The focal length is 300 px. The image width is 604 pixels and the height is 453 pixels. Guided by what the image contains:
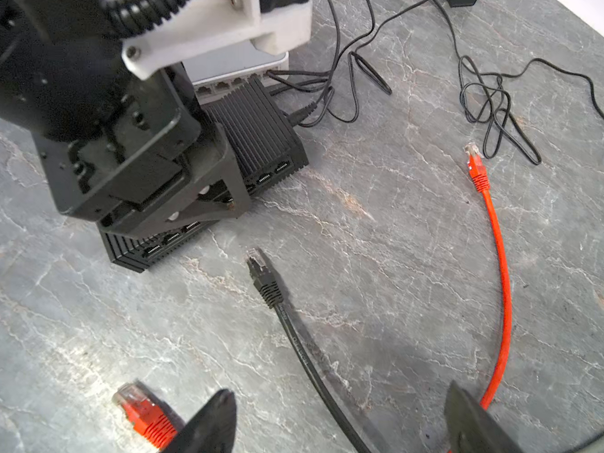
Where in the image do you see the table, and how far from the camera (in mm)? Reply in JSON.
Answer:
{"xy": [395, 255], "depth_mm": 244}

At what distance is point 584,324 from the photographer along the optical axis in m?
0.228

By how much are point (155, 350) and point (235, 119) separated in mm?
162

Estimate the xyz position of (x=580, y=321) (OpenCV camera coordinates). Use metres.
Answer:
(0.238, 0.077, 0.229)

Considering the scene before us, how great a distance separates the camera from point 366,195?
10.29 inches

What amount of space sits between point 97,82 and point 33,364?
7.21 inches

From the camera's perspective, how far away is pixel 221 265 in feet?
0.781

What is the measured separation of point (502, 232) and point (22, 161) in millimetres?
394

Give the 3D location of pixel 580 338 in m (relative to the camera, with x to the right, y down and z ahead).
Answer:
(0.234, 0.088, 0.224)

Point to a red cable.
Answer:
(502, 278)

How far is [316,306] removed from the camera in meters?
0.229

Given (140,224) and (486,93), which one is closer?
(140,224)

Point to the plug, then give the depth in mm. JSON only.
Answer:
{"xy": [261, 273], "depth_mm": 226}

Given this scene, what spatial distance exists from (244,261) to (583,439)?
287mm

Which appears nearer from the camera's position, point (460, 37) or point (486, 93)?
point (486, 93)

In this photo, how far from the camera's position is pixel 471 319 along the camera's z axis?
22.8 cm

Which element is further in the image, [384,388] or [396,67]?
[396,67]

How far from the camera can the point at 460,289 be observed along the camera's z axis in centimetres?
23.6

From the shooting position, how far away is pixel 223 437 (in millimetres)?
91

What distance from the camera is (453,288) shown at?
23.6 cm
